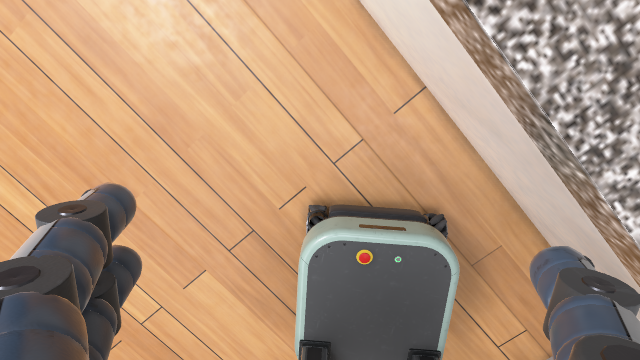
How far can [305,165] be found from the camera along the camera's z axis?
127.7 cm

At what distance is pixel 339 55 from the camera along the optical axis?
1163mm

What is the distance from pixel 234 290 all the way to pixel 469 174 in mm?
974

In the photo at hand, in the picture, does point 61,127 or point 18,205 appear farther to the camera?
point 18,205

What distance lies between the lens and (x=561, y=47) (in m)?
0.274

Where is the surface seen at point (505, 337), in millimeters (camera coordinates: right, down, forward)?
(731, 621, 1458)

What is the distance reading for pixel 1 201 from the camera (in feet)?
4.490

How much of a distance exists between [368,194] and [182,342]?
0.994 m

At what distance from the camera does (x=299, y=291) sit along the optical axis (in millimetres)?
1136

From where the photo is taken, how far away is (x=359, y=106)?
3.965 feet

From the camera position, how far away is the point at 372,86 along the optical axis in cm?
118.8

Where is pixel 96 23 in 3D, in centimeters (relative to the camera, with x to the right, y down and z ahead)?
(-70.4, -49.3, 116.4)

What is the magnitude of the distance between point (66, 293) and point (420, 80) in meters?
1.214

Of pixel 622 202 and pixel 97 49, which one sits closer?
pixel 622 202

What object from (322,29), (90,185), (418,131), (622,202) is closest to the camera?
(622,202)

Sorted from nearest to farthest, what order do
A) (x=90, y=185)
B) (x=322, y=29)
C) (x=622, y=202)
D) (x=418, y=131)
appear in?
(x=622, y=202), (x=322, y=29), (x=418, y=131), (x=90, y=185)

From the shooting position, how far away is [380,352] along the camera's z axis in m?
1.186

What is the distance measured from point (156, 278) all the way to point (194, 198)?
384mm

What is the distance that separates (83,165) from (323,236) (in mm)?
907

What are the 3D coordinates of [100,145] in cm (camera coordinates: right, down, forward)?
(-76.4, -12.0, 128.6)

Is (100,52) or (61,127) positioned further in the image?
(61,127)

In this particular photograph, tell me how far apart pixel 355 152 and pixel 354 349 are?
641mm

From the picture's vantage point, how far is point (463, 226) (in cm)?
132.2
